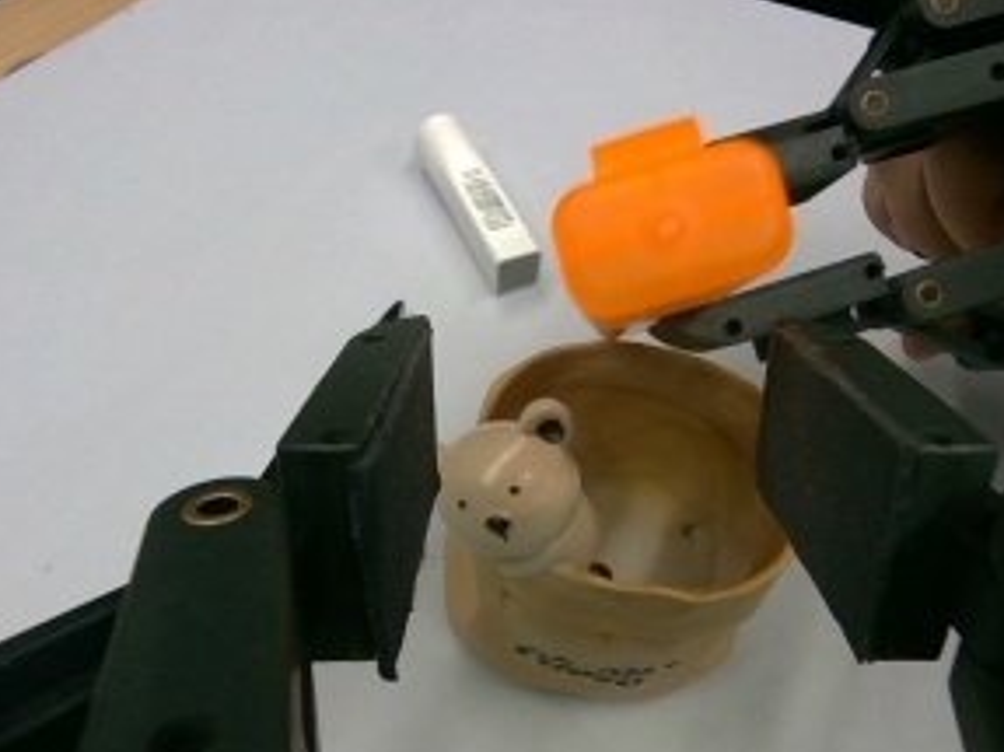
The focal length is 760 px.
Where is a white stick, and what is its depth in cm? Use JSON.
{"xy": [477, 201], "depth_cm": 30.3}
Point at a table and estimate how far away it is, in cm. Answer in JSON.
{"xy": [68, 309], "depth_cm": 28.5}
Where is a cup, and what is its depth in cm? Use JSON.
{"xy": [645, 606], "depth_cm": 15.6}
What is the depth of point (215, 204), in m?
0.32
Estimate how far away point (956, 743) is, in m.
0.21
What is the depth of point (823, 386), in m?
0.09
